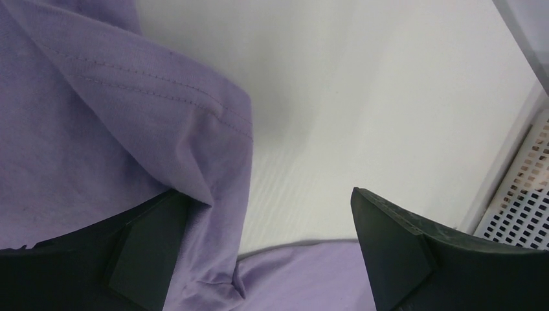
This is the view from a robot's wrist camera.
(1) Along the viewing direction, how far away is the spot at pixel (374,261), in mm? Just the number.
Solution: 115
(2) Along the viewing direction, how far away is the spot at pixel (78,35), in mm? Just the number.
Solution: 96
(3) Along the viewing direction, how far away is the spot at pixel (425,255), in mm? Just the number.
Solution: 77
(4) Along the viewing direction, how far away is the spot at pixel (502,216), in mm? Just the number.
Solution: 418
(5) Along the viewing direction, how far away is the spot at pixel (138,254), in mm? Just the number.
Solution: 92
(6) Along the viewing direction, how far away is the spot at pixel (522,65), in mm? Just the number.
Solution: 313
